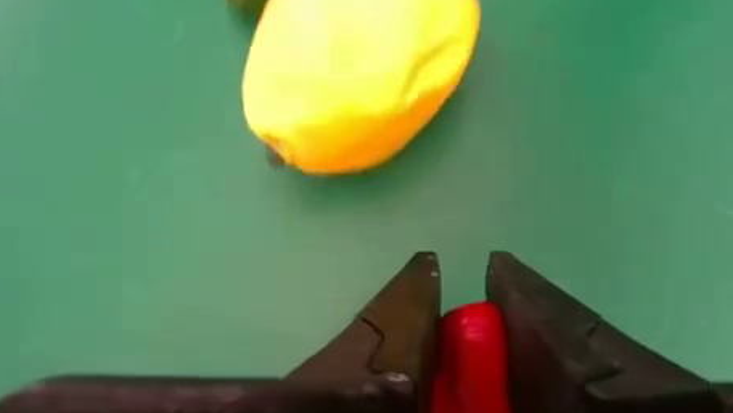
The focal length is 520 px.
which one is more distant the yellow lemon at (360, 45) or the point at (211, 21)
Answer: Looks like the point at (211, 21).
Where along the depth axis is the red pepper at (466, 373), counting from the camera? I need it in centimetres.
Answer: Depth: 8.8 centimetres.
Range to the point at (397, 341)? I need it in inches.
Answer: I'd say 2.7 inches.
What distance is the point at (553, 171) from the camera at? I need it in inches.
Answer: I'd say 5.6 inches.
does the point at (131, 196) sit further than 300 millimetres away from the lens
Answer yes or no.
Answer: No.
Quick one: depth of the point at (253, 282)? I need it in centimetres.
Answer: The depth is 13.8 centimetres.
